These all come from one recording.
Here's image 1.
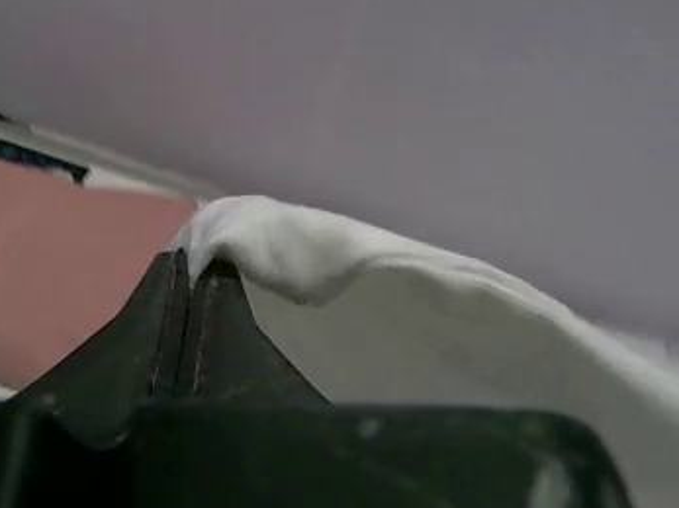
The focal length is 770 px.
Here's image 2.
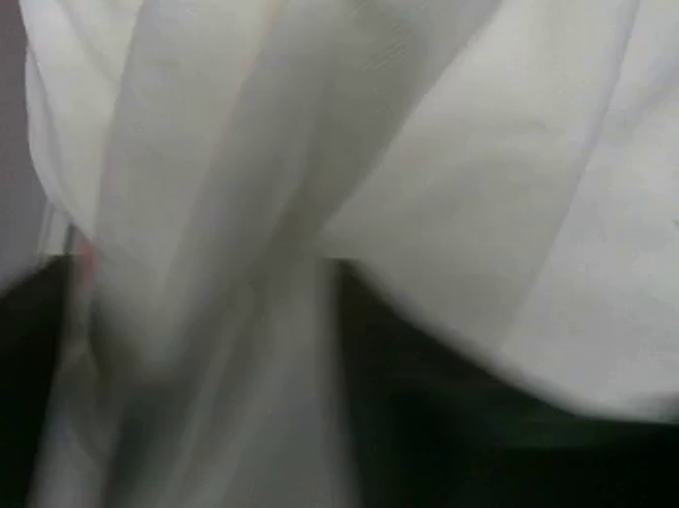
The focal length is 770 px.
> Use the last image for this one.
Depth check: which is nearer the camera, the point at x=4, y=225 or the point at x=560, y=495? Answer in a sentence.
The point at x=560, y=495 is in front.
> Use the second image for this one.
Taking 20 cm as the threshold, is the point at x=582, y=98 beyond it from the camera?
Yep.
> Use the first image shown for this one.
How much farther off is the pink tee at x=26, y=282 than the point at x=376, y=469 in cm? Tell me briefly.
Roughly 60.1 cm.
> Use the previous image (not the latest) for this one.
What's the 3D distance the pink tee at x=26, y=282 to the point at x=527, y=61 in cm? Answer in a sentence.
My estimate is 44.7 cm.
